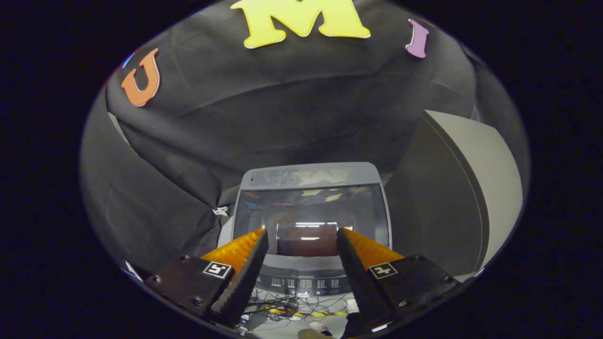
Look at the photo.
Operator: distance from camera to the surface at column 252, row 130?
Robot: 57.1 centimeters
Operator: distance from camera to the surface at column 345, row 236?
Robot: 12.9 centimeters
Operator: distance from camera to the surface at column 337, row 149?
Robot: 74.4 centimeters
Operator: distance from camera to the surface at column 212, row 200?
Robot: 104.3 centimeters
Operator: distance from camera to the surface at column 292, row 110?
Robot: 51.1 centimeters
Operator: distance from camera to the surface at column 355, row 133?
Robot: 65.1 centimeters
